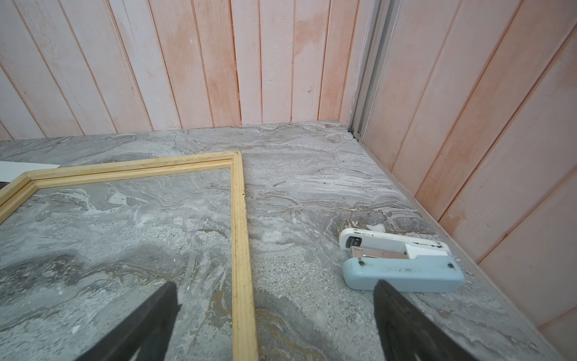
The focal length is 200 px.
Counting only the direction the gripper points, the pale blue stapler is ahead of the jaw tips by 67 mm.
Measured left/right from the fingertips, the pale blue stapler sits 130 mm to the right.
